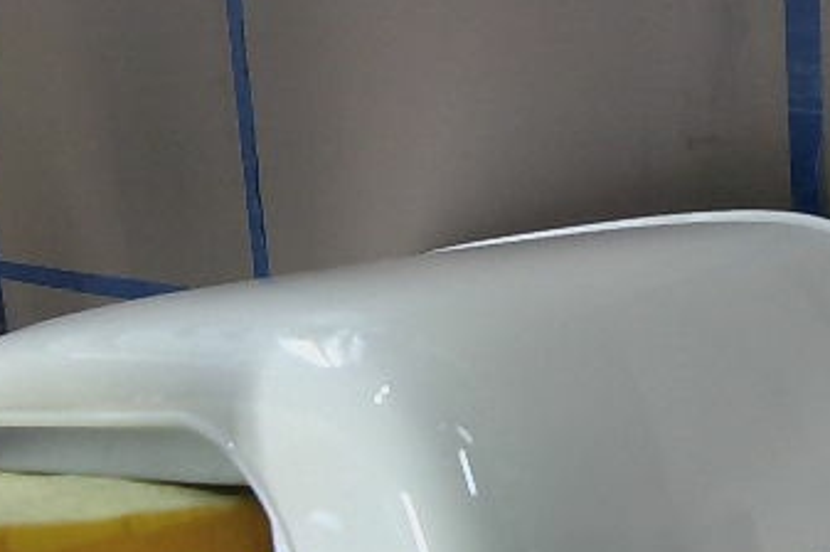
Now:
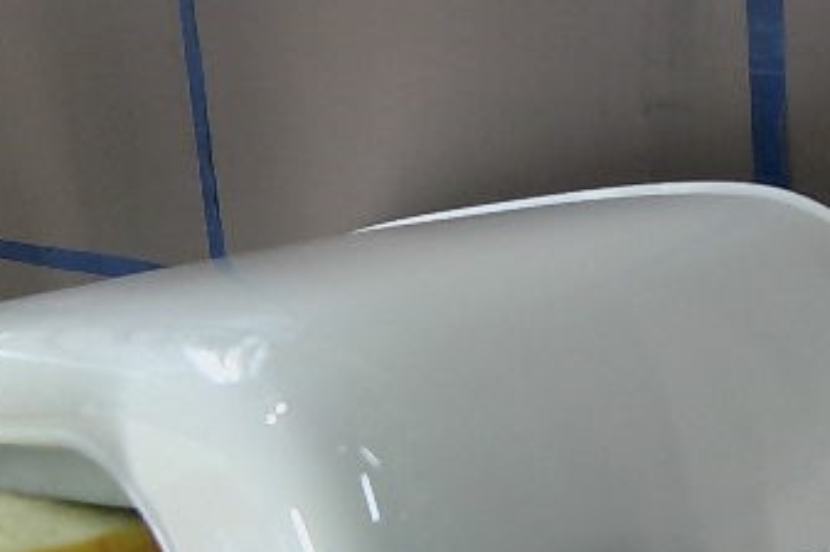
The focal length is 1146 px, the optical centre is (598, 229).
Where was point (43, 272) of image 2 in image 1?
[82, 297]
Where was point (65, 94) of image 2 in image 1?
[112, 127]
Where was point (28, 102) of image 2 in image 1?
[74, 134]
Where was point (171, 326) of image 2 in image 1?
[291, 340]
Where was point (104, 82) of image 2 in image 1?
[152, 115]
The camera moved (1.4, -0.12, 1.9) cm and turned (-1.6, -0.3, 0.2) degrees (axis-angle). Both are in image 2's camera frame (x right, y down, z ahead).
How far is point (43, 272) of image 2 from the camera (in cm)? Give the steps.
Match in image 1: (82, 297)
Lens distortion: small
Without the rotation = (82, 297) rotated by (1.6, 0.3, -0.2) degrees = (90, 267)
Parallax in x = 90 - 43 = 47 px
Pixels from centre = 90 - 598 = -508 px
Depth = (focal length × move right - pixels from centre × move ahead) / parallax = (1146 × 1.4 - (-508) × 1.9) / 47 = (1604.4 - (-965.2)) / 47 = 2569.6 / 47 = 54.7 cm
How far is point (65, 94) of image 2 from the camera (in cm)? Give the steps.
Match in image 1: (112, 127)
Lens distortion: small
Without the rotation = (112, 127) rotated by (1.6, 0.3, -0.2) degrees = (117, 97)
Parallax in x = 117 - 65 = 52 px
Pixels from centre = 117 - 598 = -481 px
Depth = (focal length × move right - pixels from centre × move ahead) / parallax = (1146 × 1.4 - (-481) × 1.9) / 52 = (1604.4 - (-913.9)) / 52 = 2518.3 / 52 = 48.4 cm
